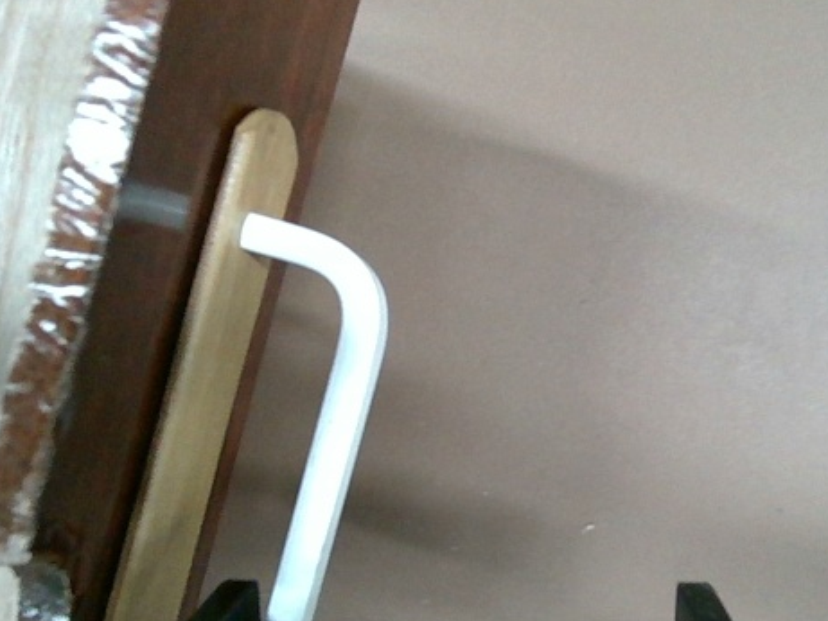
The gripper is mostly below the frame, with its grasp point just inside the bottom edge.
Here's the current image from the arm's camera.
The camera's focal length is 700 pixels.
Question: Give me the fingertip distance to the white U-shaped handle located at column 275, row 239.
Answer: 97 millimetres

